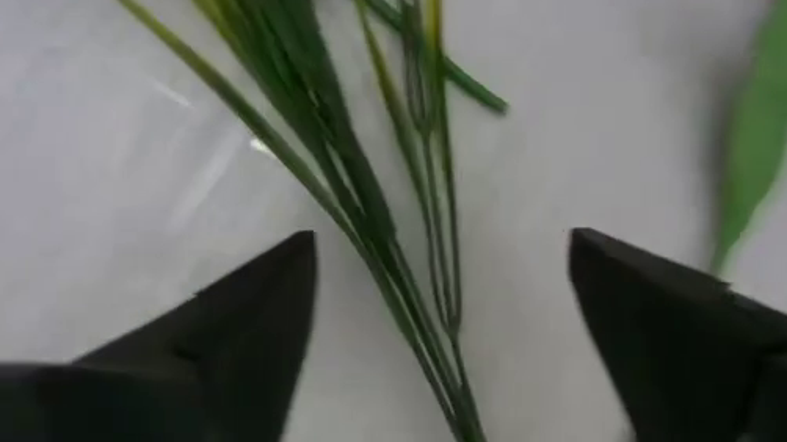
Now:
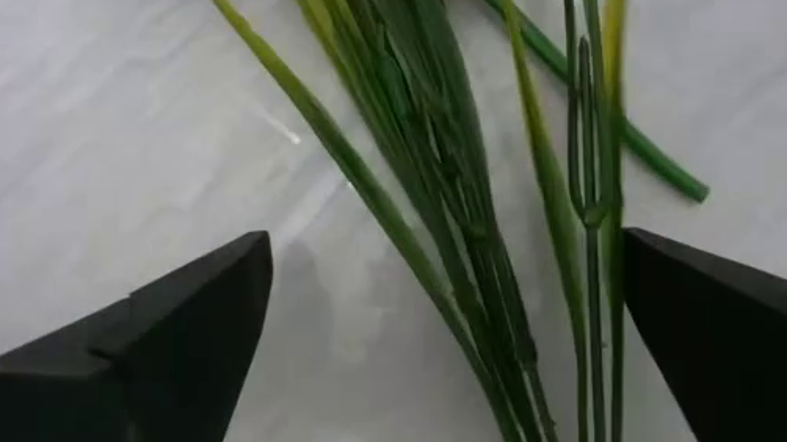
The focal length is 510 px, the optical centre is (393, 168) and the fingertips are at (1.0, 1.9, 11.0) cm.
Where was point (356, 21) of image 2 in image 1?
[237, 2]
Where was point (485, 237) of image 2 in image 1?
[353, 160]
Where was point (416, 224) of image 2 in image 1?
[305, 154]
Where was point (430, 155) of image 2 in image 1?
[310, 105]
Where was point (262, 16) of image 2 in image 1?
[157, 3]
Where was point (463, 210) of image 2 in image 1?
[338, 140]
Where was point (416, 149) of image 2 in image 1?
[299, 101]
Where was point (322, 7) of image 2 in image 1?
out of view
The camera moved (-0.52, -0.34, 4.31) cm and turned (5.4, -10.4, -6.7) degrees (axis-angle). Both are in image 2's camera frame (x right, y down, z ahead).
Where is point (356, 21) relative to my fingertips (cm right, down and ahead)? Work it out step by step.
Match in image 1: (237, 2)
Lens distortion: small
Without the rotation = (237, 2) rotated by (-5.4, 10.4, 6.7) degrees = (353, 48)
Shift in y = 48 - 21 = 27 px
Pixels from centre = 48 - 168 = -120 px
Depth = (focal length * move down - pixels from centre * move ahead) / shift = (510 * (-0.34) - (-120) * 4.31) / 27 = (-173.4 - (-517.2)) / 27 = 343.8 / 27 = 12.7 cm
Right of the camera = (x - centre x) * depth / focal length = (356 - 393) * 12.7 / 510 = -0.9 cm
Down from the camera = (y - centre y) * depth / focal length = (21 - 168) * 12.7 / 510 = -3.7 cm
From the fingertips = (right, down, depth) - fingertips = (-0.9, -3.7, 12.7) - (1.0, 1.9, 11.0) = (-1.9, -5.6, 1.7) cm
Between the fingers? no
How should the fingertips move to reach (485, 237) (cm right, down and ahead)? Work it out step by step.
Match in image 1: (353, 160)
Lens distortion: small
Without the rotation = (353, 160) rotated by (-5.4, 10.4, 6.7) degrees = (444, 209)
Shift in x = 444 - 485 = -41 px
Pixels from centre = 444 - 393 = 51 px
Depth = (focal length * move right - pixels from centre * move ahead) / shift = (510 * (-0.52) - 51 * 4.31) / (-41) = (-265.2 - 219.81) / (-41) = -485.01 / (-41) = 11.8 cm
Right of the camera = (x - centre x) * depth / focal length = (485 - 393) * 11.8 / 510 = 2.1 cm
Down from the camera = (y - centre y) * depth / focal length = (237 - 168) * 11.8 / 510 = 1.6 cm
From the fingertips = (right, down, depth) - fingertips = (2.1, 1.6, 11.8) - (1.0, 1.9, 11.0) = (1.1, -0.3, 0.8) cm
Between the fingers? maybe
